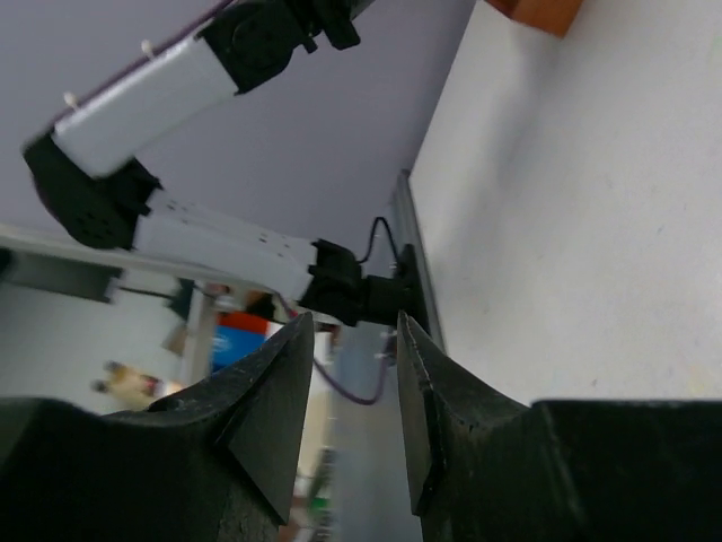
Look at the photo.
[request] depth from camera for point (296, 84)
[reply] 69.4 cm
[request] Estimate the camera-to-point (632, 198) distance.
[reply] 25.5 cm
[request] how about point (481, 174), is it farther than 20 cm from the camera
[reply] yes
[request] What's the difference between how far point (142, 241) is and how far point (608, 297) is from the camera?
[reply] 21.8 cm
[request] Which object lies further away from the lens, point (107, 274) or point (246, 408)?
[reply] point (107, 274)
